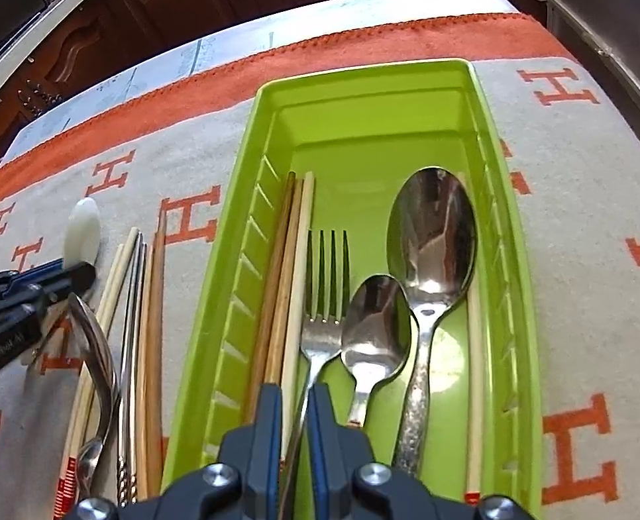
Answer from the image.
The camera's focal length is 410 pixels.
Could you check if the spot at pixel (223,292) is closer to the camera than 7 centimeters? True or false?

False

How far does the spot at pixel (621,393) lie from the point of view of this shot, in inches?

About 5.0 inches from the camera.

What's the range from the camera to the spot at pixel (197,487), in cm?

Approximately 6.9 centimeters.

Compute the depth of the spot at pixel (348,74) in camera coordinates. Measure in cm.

About 20.6 centimeters.

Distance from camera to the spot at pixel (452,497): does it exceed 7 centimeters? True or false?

True

